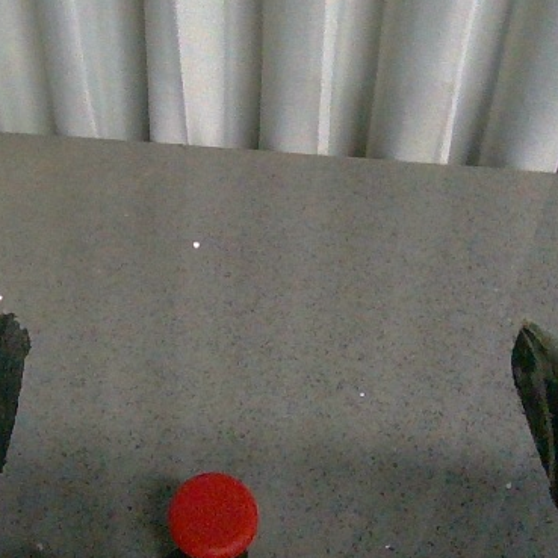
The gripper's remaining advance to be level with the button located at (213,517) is 7.4 centimetres.
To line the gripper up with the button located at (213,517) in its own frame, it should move 0.6 centimetres left and 16.4 centimetres down.
